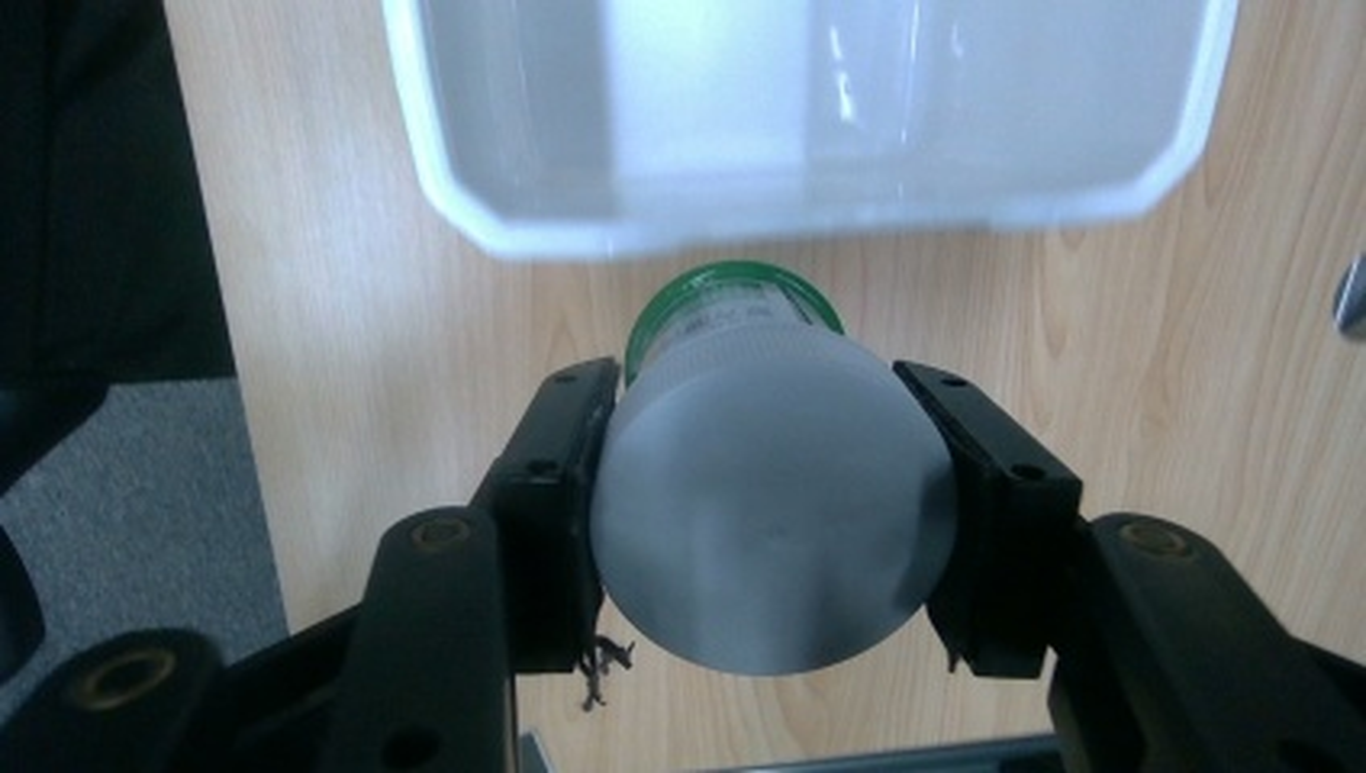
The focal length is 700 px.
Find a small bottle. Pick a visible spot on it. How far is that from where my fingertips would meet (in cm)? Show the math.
Where the fingertips would meet: pixel (737, 426), depth ≈ 11.2 cm
Small bottle: pixel (774, 504), depth ≈ 7.6 cm
Ahead = object depth − fingertip depth = 7.6 − 11.2 = -3.6 cm
Right of the fingertips ≈ 0.1 cm
Down from the fingertips ≈ 0.6 cm
Total distance = √(ahead² + right² + down²) = √((-3.6)² + 0.1² + 0.6²) = 3.7 cm
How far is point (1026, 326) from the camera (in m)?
0.315
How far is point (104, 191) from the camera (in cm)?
27.4
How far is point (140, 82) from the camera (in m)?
0.266
